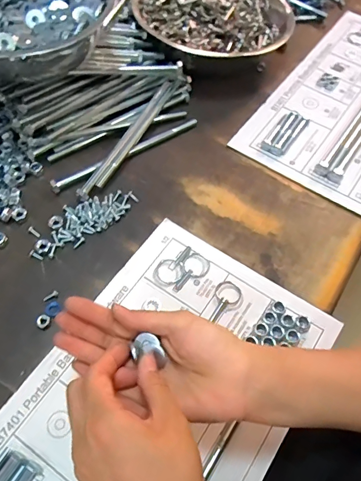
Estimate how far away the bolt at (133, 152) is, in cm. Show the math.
Opposite edges: (51, 188), (195, 119)
Actual size ~ 20.4 cm
Size in the image = sqrt((195 - 51)**2 + (188 - 119)**2) = 160 px
Focal length ~ 390 px
Depth = focal length * actual size / size in the image = 390 * 20.4 / 160 = 49.7 cm
